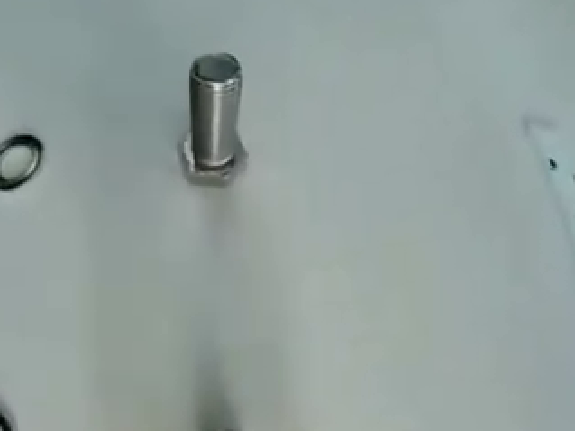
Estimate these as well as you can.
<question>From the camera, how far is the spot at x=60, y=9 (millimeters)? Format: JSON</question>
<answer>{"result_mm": 221}</answer>
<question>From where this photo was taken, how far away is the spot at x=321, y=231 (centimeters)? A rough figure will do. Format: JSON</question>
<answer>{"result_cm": 18}</answer>
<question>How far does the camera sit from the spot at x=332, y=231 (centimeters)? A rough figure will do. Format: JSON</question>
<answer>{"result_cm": 18}</answer>
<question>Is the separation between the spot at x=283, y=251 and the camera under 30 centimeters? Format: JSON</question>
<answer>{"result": true}</answer>
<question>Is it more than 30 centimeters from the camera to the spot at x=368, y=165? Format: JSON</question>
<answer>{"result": false}</answer>
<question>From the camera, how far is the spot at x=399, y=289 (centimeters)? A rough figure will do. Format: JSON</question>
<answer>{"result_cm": 18}</answer>
